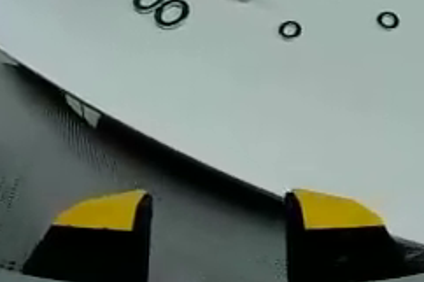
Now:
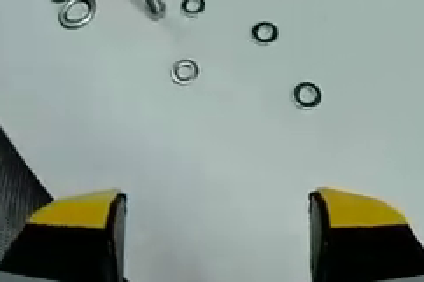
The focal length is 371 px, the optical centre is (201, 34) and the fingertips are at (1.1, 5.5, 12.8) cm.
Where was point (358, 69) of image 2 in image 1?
out of view
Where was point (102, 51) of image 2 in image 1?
[208, 37]
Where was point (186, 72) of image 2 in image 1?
[291, 30]
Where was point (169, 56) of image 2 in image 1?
[270, 24]
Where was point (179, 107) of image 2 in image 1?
[295, 57]
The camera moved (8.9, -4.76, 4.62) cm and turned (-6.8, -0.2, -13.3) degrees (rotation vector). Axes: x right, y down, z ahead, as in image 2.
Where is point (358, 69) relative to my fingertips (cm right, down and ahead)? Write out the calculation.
Match in image 1: out of view, so can't triangulate
Depth: about 24.0 cm
Right of the camera: about 10.8 cm
Down from the camera: about 2.4 cm
Offset = (right, down, depth) - fingertips = (10.8, 2.4, 24.0) - (1.1, 5.5, 12.8) = (9.7, -3.1, 11.2) cm
Between the fingers? no
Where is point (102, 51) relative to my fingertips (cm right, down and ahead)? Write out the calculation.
Match in image 1: (208, 37)
Lens distortion: small
Corrected for the turn = (208, 37) rotated by (6.8, 0.2, 13.3) degrees = (214, -5)
Shift in x = 214 - 102 = 112 px
Pixels from centre = 214 - 201 = 13 px
Depth = (focal length * move right - pixels from centre * move ahead) / shift = (371 * 8.9 - 13 * 4.62) / 112 = (3301.9 - 60.06) / 112 = 3241.84 / 112 = 28.9 cm
Right of the camera: about -8.0 cm
Down from the camera: about 1.4 cm
Offset = (right, down, depth) - fingertips = (-8.0, 1.4, 28.9) - (1.1, 5.5, 12.8) = (-9.1, -4.1, 16.1) cm
Between the fingers? no
